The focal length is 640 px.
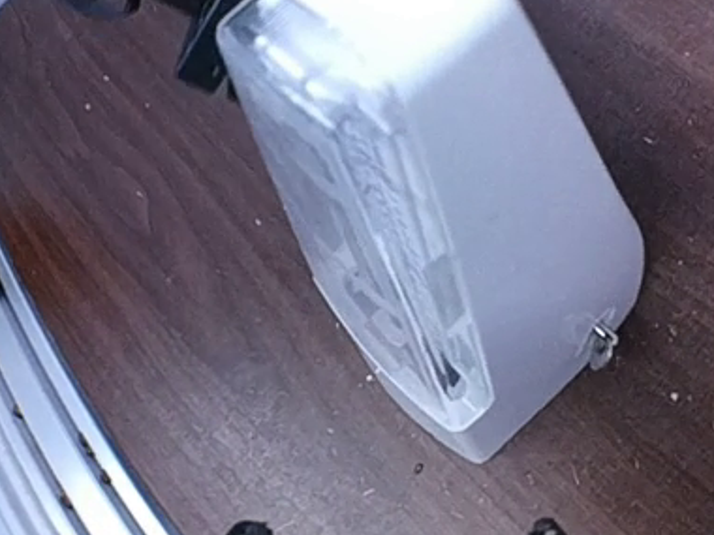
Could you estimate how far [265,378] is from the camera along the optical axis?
291 millimetres

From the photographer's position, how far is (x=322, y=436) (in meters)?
0.275

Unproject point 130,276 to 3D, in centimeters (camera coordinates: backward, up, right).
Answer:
(-33.2, -0.6, -12.3)

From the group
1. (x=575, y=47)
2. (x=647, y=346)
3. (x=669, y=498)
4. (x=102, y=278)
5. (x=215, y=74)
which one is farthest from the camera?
(x=102, y=278)

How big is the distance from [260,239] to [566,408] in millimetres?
165

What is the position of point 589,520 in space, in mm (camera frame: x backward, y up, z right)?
(-231, -103, 91)

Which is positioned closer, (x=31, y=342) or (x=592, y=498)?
(x=592, y=498)

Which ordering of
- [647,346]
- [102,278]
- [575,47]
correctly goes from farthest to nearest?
[102,278]
[575,47]
[647,346]

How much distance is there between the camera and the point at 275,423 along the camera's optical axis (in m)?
0.283

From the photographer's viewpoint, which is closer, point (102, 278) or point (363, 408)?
point (363, 408)

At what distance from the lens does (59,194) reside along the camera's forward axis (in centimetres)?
36.9

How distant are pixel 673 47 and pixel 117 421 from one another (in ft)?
1.118

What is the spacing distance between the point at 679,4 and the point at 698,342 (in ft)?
0.585

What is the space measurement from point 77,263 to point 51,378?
68mm

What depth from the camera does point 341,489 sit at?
10.44 inches

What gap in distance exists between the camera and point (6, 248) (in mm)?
371

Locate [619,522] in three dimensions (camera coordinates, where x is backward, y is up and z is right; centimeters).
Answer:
(-22.7, -10.4, 10.3)

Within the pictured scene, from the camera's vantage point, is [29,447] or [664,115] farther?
[29,447]

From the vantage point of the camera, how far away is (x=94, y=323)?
330mm

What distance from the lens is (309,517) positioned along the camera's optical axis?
0.265 metres

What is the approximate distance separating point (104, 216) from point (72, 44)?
16.0cm

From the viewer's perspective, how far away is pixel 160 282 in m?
0.325

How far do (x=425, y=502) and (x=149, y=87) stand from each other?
0.289 m
